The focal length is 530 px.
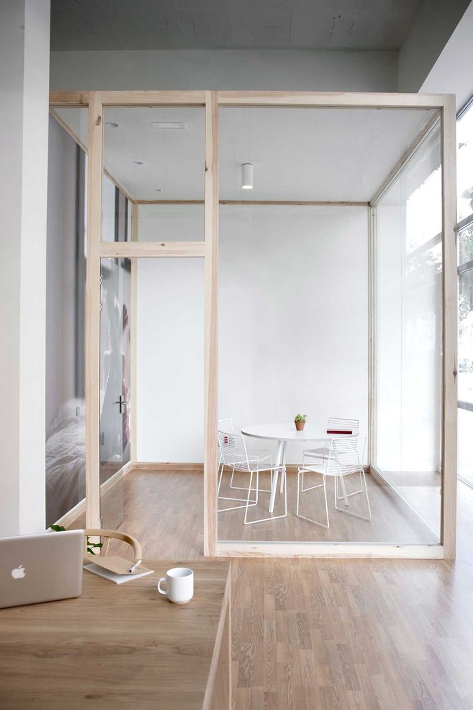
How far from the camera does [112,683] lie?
117 centimetres

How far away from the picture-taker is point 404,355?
4037 mm

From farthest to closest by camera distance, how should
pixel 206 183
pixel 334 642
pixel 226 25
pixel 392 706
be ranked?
pixel 226 25, pixel 206 183, pixel 334 642, pixel 392 706

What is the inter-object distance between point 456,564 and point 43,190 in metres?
3.69

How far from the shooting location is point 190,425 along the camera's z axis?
391 centimetres

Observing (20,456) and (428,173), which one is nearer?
(20,456)

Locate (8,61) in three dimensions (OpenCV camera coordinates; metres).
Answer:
(-1.28, -1.65, 2.97)

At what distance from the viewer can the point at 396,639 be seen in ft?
8.93

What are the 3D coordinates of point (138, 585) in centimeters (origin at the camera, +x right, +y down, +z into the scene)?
(-30, 72, 167)

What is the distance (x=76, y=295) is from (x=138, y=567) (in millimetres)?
2802

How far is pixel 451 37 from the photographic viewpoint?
3.73 metres

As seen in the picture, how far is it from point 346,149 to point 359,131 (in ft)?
0.53

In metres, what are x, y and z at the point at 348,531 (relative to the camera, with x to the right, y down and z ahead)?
(0.81, 1.27, 3.85)

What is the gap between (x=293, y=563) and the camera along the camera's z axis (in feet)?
12.3

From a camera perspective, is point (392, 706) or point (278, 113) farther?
point (278, 113)

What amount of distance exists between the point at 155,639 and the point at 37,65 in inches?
124

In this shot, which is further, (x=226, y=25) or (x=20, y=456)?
(x=226, y=25)

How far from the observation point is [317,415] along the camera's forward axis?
389 cm

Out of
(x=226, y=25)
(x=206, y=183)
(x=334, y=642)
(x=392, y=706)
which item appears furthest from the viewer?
(x=226, y=25)

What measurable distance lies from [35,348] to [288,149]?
2298mm

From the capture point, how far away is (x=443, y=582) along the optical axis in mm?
3437

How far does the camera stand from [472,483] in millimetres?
5408

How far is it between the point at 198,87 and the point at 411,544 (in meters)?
4.40
